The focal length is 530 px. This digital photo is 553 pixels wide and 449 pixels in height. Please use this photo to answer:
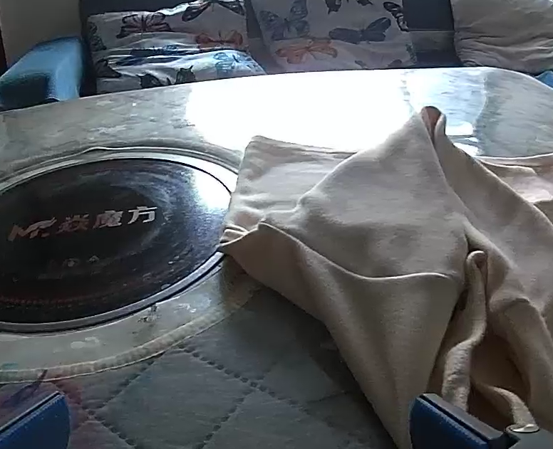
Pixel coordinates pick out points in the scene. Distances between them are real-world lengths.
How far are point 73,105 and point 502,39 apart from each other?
2070 millimetres

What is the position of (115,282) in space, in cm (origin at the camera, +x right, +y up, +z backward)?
(-9.5, -3.4, -30.4)

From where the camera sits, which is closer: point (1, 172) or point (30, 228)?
point (30, 228)

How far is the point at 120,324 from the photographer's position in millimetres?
267

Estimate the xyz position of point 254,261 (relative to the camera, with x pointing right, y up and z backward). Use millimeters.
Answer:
(-12, -20, -290)

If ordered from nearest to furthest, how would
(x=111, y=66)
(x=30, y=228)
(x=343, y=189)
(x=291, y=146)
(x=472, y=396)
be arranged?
(x=472, y=396)
(x=343, y=189)
(x=30, y=228)
(x=291, y=146)
(x=111, y=66)

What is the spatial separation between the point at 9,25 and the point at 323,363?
2.23 metres

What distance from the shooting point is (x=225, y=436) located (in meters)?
0.20

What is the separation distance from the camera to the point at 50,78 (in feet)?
4.49

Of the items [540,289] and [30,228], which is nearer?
[540,289]

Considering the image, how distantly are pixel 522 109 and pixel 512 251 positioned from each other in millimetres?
385

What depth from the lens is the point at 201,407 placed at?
218mm

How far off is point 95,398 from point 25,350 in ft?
0.20

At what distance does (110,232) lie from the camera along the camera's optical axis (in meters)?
0.36

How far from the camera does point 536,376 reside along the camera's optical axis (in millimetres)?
201

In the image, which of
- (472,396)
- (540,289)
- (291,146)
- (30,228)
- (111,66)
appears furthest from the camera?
(111,66)

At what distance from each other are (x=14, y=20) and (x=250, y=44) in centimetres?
100.2

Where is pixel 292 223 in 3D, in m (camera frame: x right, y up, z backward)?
(0.009, 0.000, -0.285)

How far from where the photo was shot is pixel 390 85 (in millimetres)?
646

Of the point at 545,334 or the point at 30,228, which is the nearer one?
the point at 545,334

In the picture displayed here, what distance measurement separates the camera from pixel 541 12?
83.26 inches

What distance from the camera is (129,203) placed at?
0.39 metres

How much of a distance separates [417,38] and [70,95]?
1466 mm
